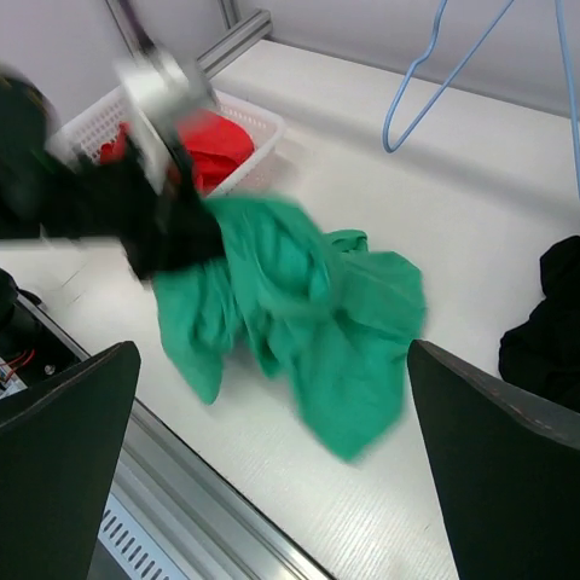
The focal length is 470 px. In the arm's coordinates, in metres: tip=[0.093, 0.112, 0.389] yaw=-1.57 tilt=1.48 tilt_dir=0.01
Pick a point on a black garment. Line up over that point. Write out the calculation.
Black garment: at (573, 355)
Where the gripper would land: (349, 530)
Offset right in the image ≈ 0.225 m
Offset up in the image ≈ 0.129 m
Image right, in the arm's axes = (cos(yaw), sin(yaw)) = (cos(-1.57), sin(-1.57)) = (0.001, -1.000)
Image up, in the arm's axes = (-sin(yaw), cos(yaw)) = (1.000, 0.001)
Move = offset right × image right + offset up × image up = 0.225 × (0.001, -1.000) + 0.129 × (1.000, 0.001) = (0.129, -0.225) m
New position = tip + move = (0.093, 0.112) + (0.129, -0.225) = (0.222, -0.113) m
Distance to move = √(0.129² + (-0.225)²) = 0.259 m
Already lined up (within 0.02 m)? 0.259 ≥ 0.02, so no
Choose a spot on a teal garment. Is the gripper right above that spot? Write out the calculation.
Teal garment: at (340, 357)
Where the gripper would land: (349, 530)
Offset right in the image ≈ 0.008 m
Offset up in the image ≈ 0.159 m
Image right, in the arm's axes = (cos(yaw), sin(yaw)) = (cos(-1.57), sin(-1.57)) = (0.001, -1.000)
Image up, in the arm's axes = (-sin(yaw), cos(yaw)) = (1.000, 0.001)
Move = offset right × image right + offset up × image up = 0.008 × (0.001, -1.000) + 0.159 × (1.000, 0.001) = (0.159, -0.008) m
New position = tip + move = (0.093, 0.112) + (0.159, -0.008) = (0.252, 0.104) m
Distance to move = √(0.159² + (-0.008)²) = 0.159 m
Lined up (within 0.02 m)? 0.159 ≥ 0.02, so no
